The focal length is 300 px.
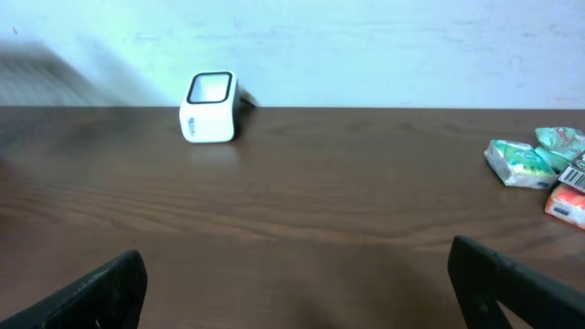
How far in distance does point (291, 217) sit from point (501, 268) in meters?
0.285

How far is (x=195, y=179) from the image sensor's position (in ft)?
1.398

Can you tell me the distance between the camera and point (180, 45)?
572mm

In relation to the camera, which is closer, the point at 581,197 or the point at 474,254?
the point at 474,254

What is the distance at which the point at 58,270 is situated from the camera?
306 mm

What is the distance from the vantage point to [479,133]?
487 mm

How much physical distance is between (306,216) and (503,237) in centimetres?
20.9

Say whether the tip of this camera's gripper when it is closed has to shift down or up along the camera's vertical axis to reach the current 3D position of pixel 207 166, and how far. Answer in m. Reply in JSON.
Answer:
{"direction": "up", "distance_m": 0.029}

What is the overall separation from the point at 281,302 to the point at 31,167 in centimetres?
48.3

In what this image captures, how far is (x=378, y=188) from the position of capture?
1.265 feet

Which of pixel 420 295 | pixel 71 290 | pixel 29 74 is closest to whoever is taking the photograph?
pixel 71 290

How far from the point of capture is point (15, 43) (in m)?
0.619

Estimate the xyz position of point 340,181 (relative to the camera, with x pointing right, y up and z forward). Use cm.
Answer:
(6.9, -2.5, 40.3)

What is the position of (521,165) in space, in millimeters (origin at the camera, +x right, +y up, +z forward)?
(285, -3, 361)

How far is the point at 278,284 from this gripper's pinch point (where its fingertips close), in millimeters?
200

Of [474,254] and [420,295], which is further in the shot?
[420,295]

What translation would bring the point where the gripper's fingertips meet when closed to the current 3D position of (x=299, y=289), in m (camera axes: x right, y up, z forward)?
(0.009, -0.081, 0.177)

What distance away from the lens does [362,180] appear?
40.2cm

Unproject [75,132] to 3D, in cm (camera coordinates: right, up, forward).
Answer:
(-42.4, 6.0, 58.1)

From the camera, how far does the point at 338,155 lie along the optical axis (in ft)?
1.497

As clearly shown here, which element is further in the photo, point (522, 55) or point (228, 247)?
point (522, 55)

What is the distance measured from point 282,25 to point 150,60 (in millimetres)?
282

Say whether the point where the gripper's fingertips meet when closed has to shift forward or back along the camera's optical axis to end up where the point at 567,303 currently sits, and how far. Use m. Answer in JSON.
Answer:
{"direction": "back", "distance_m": 0.037}

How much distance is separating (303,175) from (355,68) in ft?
0.848

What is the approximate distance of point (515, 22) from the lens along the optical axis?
48.0 centimetres

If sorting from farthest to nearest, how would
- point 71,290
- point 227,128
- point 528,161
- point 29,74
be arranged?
point 29,74 → point 227,128 → point 528,161 → point 71,290

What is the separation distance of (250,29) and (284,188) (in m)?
0.316
